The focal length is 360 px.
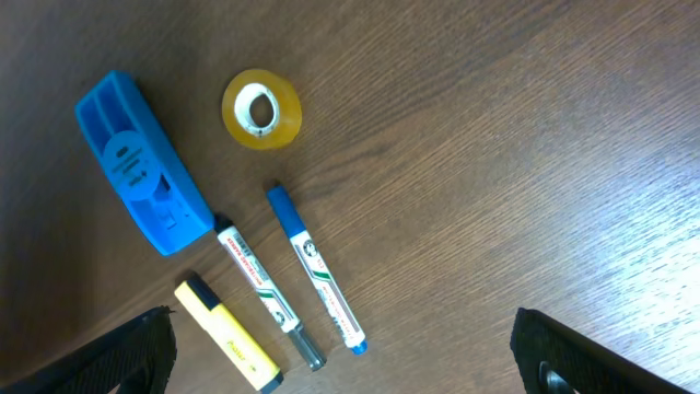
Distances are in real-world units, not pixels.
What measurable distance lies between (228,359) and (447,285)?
0.661 feet

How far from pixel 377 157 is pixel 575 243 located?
0.142 meters

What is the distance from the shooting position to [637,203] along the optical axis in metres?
0.217

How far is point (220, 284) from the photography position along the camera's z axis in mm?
301

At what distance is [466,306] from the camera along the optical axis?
252 mm

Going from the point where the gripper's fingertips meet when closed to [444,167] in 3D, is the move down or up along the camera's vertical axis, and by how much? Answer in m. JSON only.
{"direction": "up", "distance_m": 0.054}

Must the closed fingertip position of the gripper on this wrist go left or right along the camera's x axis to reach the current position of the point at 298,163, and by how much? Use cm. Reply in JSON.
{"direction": "left", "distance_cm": 3.7}

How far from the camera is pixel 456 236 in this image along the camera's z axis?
24.7cm

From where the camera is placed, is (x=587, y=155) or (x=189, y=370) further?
(x=189, y=370)

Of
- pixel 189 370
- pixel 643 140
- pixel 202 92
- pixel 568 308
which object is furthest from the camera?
pixel 189 370

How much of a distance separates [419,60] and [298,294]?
0.646ft

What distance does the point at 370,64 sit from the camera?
0.246m

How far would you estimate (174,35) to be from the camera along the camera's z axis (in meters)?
0.281

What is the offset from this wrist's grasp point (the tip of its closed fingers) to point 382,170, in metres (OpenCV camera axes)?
(0.025, -0.053, 0.159)

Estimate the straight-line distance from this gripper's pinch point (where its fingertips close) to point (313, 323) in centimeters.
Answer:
20.2

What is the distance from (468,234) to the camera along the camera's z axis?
24.5cm

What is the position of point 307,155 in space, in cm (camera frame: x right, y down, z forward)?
(-2.9, -3.0, 26.6)

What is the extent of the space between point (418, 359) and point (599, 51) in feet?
0.782

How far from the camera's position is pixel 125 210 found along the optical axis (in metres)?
0.316

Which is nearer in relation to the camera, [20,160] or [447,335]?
[447,335]

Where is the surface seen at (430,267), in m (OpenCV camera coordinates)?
(0.060, 0.052, 0.255)

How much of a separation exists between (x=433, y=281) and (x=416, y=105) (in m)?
0.125

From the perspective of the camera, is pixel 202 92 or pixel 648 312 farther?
pixel 202 92

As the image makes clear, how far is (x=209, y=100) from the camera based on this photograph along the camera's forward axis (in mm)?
281

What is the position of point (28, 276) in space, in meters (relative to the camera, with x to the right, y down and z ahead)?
(-0.324, 0.082, 0.358)

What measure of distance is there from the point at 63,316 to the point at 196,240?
0.185 m

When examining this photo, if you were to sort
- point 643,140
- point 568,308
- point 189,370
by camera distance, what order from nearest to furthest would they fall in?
point 643,140 → point 568,308 → point 189,370
